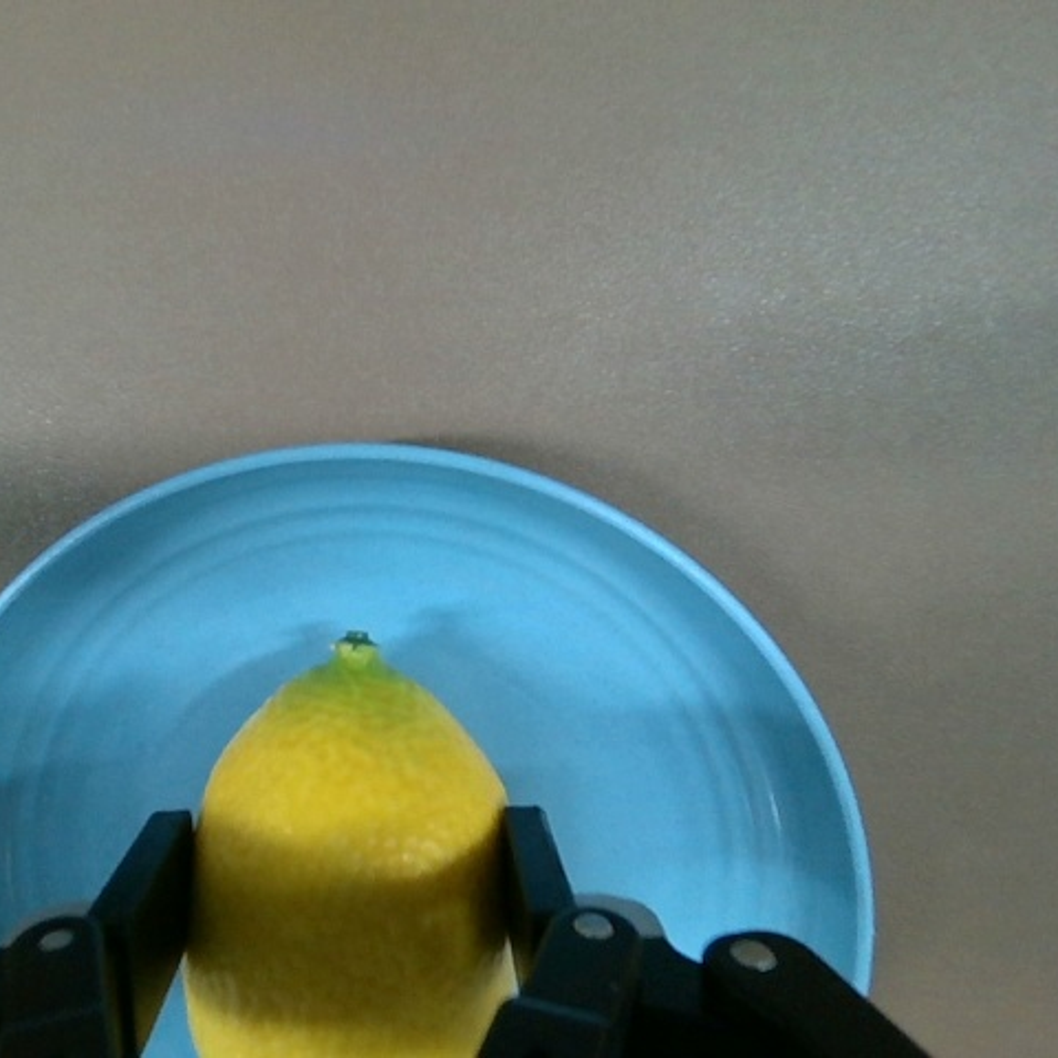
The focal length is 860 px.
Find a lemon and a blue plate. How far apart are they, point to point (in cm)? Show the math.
Lemon: pixel (347, 935), depth ≈ 12.7 cm
Blue plate: pixel (631, 704), depth ≈ 17.1 cm
Gap across the image ≈ 6.0 cm
Depth gap = 17.1 − 12.7 = 4.4 cm
Distance = √(gap across the image² + depth gap²) = √(6.0² + 4.4²) = 7.4 cm
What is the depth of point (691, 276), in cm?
17.0
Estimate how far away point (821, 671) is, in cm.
17.8
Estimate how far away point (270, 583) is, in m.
0.172
